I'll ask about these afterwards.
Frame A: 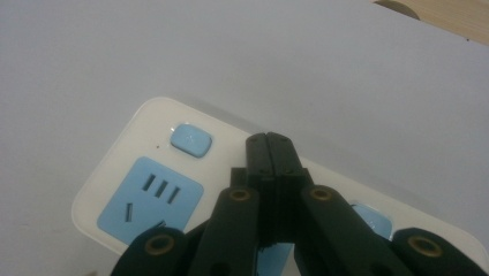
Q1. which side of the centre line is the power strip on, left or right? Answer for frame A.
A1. left

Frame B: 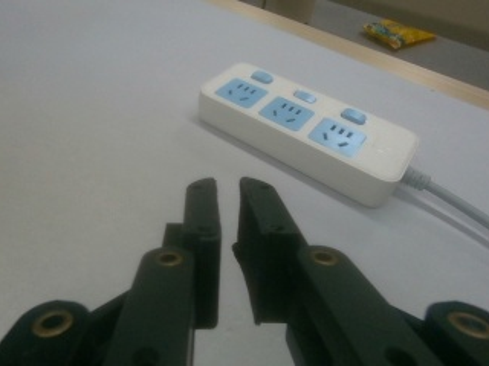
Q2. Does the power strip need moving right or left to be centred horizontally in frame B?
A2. left

